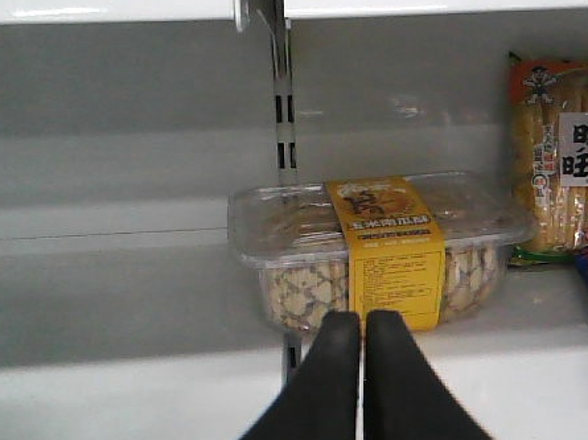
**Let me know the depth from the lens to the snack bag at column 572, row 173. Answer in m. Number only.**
0.625

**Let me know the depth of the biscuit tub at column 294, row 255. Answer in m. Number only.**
0.477

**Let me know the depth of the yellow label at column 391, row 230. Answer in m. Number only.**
0.502

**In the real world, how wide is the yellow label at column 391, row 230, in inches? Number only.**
2.9

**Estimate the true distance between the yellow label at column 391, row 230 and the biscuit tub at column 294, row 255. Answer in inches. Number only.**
3.1

